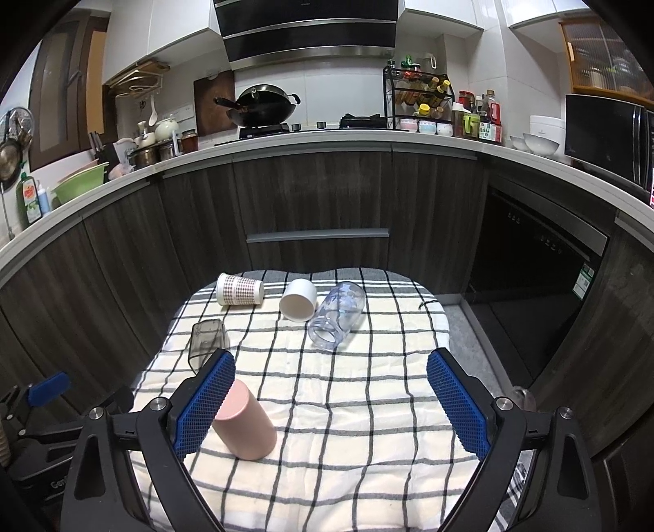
<question>What's the distance from my viewpoint to the spot at <227, 433>? I need it in mm. Roughly is fine.</question>
<answer>220mm</answer>
<question>Let me know the depth of the spot at <329, 402>. I need it in mm. Roughly is fine.</question>
<answer>339mm</answer>
<question>Could you check if the spot at <532, 241> is closer to the camera than 200mm? Reply YES or NO.</question>
<answer>NO</answer>
<question>From where this photo was taken, how far away is the spot at <478, 163>? I need it in mm. Roughly is fine.</question>
<answer>796mm</answer>
<question>the spot at <278, 464> or the spot at <469, 107> nearer to camera</question>
<answer>the spot at <278, 464></answer>
